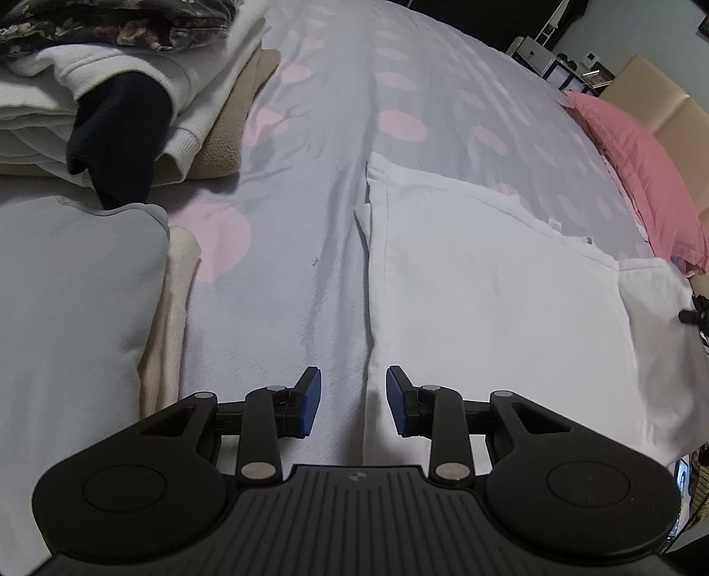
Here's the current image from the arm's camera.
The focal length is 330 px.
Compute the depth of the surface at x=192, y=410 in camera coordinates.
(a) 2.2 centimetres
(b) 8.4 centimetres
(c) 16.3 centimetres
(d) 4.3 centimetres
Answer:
b
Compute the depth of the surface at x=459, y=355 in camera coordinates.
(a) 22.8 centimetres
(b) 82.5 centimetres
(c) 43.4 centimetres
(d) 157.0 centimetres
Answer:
a
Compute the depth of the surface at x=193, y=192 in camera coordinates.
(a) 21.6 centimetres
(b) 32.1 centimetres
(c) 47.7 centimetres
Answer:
a
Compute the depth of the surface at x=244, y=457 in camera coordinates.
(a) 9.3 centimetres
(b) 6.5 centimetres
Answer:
b
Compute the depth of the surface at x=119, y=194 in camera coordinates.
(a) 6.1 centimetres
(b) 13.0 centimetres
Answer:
b
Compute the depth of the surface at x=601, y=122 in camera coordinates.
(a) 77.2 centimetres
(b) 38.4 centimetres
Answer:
a
